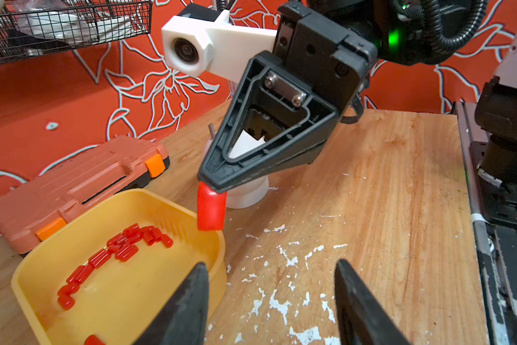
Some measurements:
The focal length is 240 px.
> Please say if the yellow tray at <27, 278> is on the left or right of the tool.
left
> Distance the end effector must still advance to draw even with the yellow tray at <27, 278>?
roughly 4.7 inches
